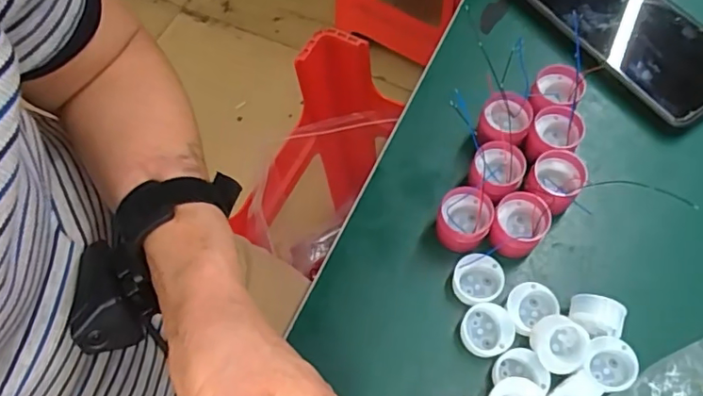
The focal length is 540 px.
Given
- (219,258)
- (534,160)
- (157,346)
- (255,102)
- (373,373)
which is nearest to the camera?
(219,258)

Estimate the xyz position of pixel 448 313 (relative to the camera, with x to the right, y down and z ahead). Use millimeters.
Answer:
(55, 66, 309)

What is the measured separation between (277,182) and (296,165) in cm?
3.9

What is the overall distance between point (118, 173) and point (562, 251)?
264 mm

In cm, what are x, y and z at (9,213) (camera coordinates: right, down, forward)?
(-13.6, 0.6, 21.6)

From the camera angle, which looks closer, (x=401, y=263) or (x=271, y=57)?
(x=401, y=263)

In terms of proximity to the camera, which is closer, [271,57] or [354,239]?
[354,239]

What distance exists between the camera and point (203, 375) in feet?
0.719

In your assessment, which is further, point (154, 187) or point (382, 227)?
point (382, 227)

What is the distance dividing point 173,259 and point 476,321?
0.537ft

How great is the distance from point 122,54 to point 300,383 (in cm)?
22.5

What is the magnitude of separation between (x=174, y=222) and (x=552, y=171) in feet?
0.709

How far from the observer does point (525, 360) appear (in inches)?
11.05

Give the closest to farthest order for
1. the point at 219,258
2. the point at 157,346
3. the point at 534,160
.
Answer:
the point at 219,258 → the point at 534,160 → the point at 157,346

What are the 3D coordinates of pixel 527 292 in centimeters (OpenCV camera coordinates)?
(9.6, 5.2, 29.7)

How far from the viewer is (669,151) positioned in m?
0.352

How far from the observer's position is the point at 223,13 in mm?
1358

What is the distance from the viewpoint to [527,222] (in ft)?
1.036

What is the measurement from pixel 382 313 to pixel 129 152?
0.170 metres

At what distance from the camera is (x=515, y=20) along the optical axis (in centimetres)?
39.3

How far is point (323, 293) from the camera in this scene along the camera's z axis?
312 mm

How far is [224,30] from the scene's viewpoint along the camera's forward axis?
52.91 inches

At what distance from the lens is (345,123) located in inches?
28.89
